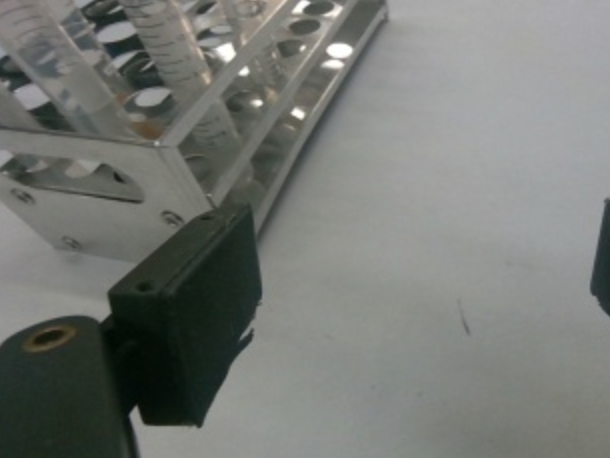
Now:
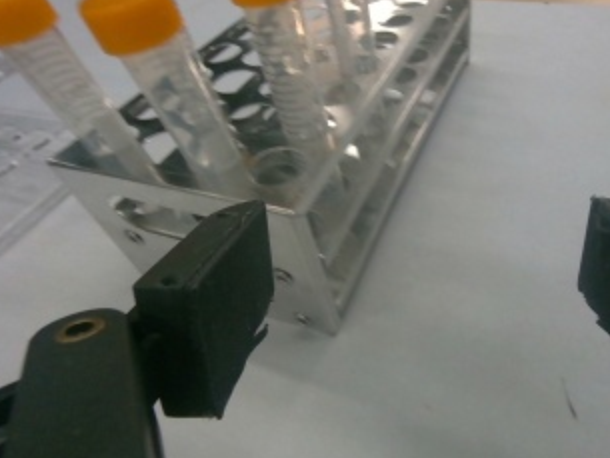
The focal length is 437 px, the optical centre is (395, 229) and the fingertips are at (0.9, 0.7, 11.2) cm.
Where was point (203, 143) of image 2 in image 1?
[73, 89]
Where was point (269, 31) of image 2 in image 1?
out of view
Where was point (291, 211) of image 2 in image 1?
[157, 142]
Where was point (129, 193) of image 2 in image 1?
[0, 143]
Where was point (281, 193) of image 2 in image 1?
[149, 126]
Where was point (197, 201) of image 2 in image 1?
[68, 142]
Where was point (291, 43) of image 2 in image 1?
out of view
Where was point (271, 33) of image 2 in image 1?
out of view
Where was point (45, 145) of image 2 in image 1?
out of view
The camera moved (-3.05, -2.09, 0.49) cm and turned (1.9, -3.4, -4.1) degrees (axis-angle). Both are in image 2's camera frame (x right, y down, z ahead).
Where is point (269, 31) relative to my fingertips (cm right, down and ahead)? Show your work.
Match in image 1: out of view, so can't triangulate
Depth ≈ 12.2 cm
Right of the camera = (x - centre x) × depth / focal length = (269 - 395) × 12.2 / 437 = -3.5 cm
Down from the camera = (y - centre y) × depth / focal length = (31 - 229) × 12.2 / 437 = -5.5 cm
Offset = (right, down, depth) - fingertips = (-3.5, -5.5, 12.2) - (0.9, 0.7, 11.2) = (-4.4, -6.2, 1.0) cm
If I closed now, would that point be between the fingertips? no
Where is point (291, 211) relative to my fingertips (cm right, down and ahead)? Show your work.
Match in image 1: (157, 142)
Lens distortion: small
With the camera's turn undone = (157, 142) rotated by (-1.9, 3.4, 4.1) degrees = (197, 144)
Parallax in x = 197 - 291 = -94 px
Pixels from centre = 197 - 395 = -198 px
Depth = (focal length × move right - pixels from centre × move ahead) / parallax = (437 × (-3.05) - (-198) × 0.49) / (-94) = (-1332.85 - (-97.02)) / (-94) = -1235.83 / (-94) = 13.1 cm
Right of the camera = (x - centre x) × depth / focal length = (291 - 395) × 13.1 / 437 = -3.1 cm
Down from the camera = (y - centre y) × depth / focal length = (211 - 229) × 13.1 / 437 = -0.5 cm
Offset = (right, down, depth) - fingertips = (-3.1, -0.5, 13.1) - (0.9, 0.7, 11.2) = (-4.0, -1.2, 1.9) cm
If I closed now, would that point be between the fingertips? no
